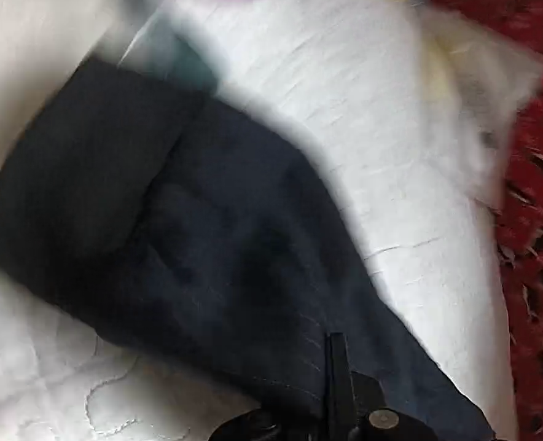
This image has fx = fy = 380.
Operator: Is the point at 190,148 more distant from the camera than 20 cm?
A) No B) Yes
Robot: A
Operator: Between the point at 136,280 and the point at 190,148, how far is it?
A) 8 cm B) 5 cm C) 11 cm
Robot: B
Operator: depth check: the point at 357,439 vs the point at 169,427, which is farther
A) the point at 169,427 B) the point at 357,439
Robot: A
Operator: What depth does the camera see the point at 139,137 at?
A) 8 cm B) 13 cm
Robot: B
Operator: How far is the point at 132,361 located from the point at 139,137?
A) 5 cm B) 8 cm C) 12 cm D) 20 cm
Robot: B
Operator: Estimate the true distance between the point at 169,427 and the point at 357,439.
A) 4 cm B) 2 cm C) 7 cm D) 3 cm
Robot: C
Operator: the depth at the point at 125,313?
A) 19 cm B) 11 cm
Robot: B
